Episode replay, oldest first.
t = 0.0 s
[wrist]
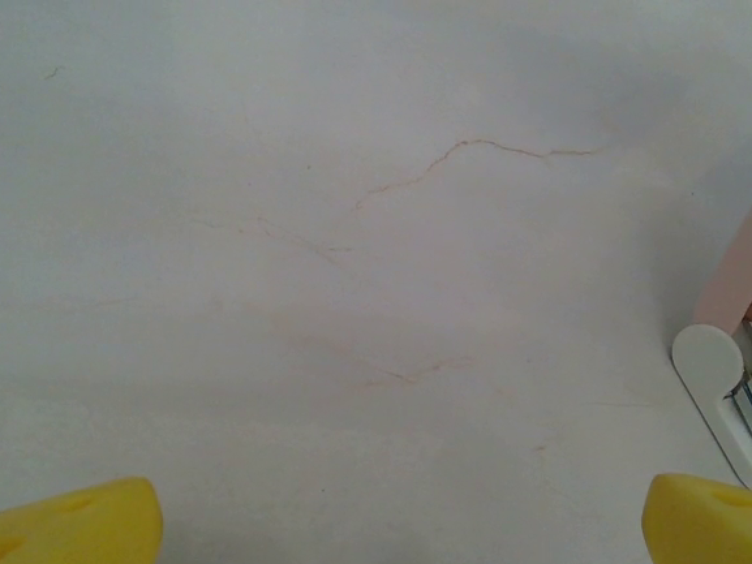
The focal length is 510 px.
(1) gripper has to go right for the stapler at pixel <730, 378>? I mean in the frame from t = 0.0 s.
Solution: yes
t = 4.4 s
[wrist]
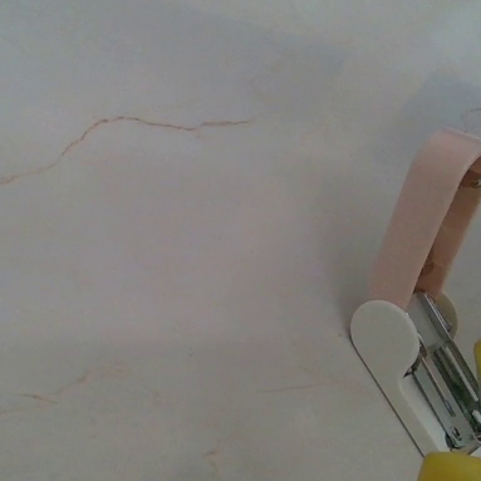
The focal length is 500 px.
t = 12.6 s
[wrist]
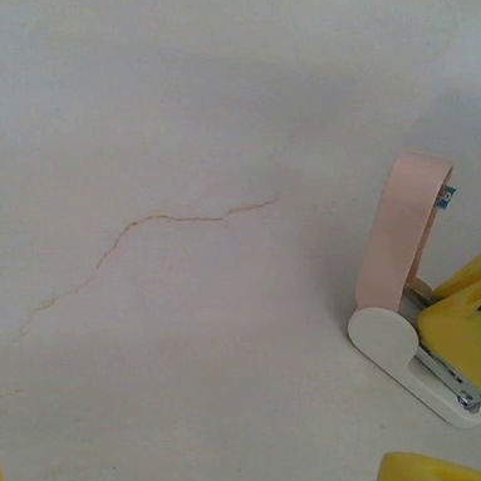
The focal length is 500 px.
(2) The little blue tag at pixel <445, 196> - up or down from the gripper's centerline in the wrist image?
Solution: up
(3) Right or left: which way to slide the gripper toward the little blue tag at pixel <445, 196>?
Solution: right
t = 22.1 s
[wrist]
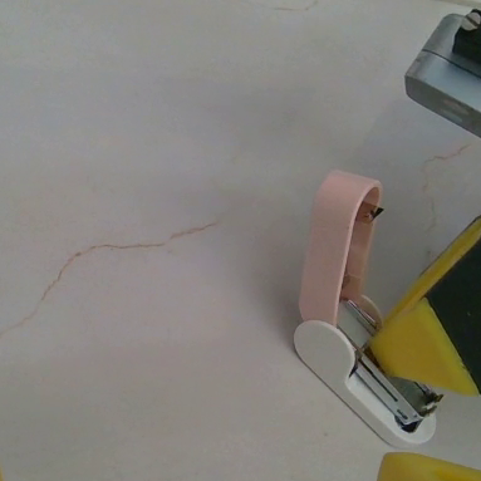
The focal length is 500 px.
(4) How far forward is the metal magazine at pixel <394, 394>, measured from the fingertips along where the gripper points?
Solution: ~86 mm
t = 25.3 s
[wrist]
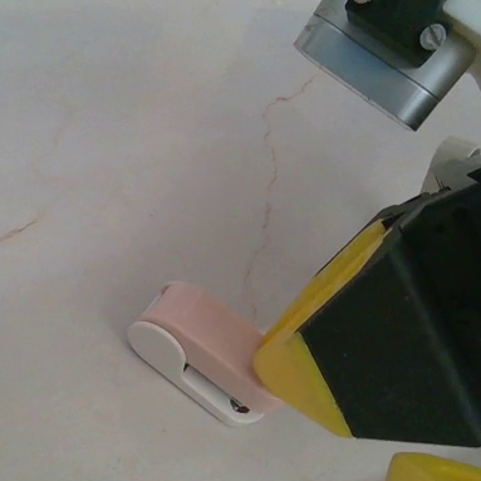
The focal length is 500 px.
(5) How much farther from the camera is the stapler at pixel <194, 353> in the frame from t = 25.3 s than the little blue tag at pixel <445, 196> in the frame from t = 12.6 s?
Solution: 30 mm
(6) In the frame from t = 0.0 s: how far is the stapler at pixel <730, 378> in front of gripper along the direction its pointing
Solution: ~81 mm
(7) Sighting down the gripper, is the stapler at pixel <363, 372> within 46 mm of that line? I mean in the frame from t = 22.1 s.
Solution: no
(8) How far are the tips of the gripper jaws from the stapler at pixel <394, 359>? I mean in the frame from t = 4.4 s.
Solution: ~98 mm
